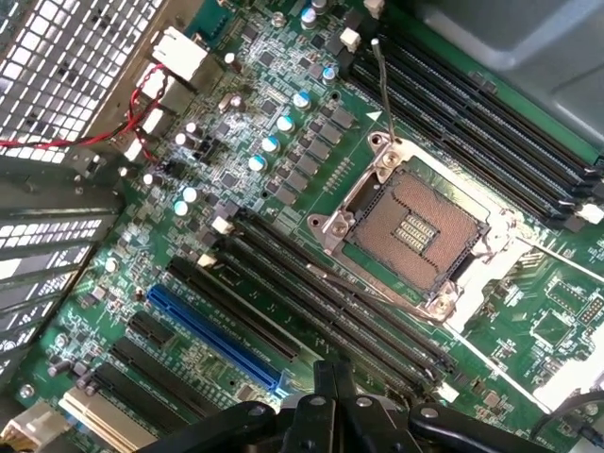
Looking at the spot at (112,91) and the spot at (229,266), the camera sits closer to the spot at (112,91).
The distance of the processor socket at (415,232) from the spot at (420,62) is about 9 centimeters.
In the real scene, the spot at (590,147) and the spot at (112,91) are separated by 24 centimeters, point to point.
